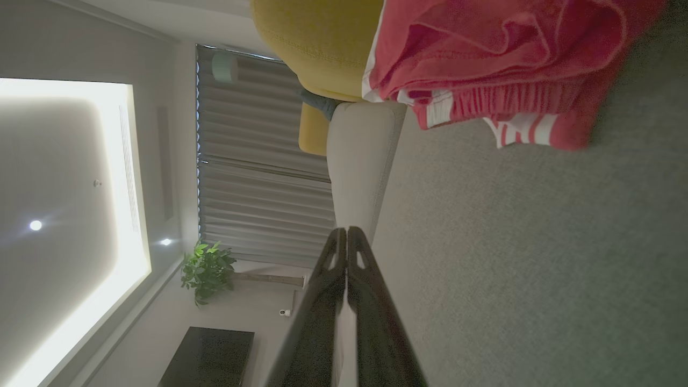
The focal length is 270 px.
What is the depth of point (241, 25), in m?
1.791
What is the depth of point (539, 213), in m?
0.147
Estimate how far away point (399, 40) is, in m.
0.160
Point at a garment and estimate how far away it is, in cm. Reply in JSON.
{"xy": [500, 59], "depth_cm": 11.4}
